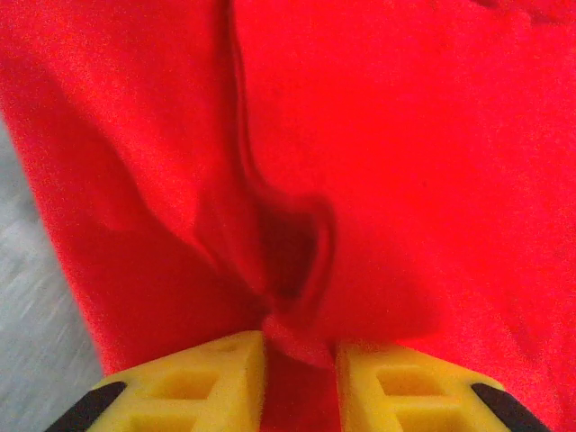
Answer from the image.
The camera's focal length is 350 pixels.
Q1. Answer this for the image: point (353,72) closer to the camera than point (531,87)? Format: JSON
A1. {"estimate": true}

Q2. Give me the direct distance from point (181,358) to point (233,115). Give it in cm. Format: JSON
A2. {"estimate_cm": 6.1}

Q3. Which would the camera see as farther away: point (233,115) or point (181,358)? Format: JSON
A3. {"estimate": "point (233,115)"}

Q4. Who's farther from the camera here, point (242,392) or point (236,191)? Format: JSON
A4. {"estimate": "point (236,191)"}

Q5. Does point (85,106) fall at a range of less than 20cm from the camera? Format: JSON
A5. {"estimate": true}

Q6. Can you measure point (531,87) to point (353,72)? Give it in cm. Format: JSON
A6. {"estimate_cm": 7.9}

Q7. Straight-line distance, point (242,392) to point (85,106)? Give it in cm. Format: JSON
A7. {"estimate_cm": 7.2}

